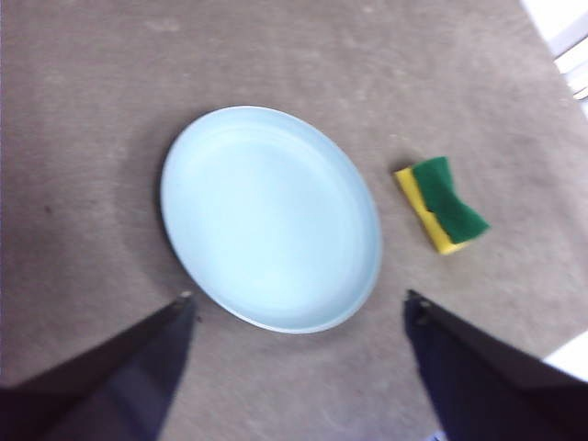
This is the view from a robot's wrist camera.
* **point (36, 402) depth estimate:** 64 millimeters
* **the plate near (271, 216) distance to camera:** 374 millimeters
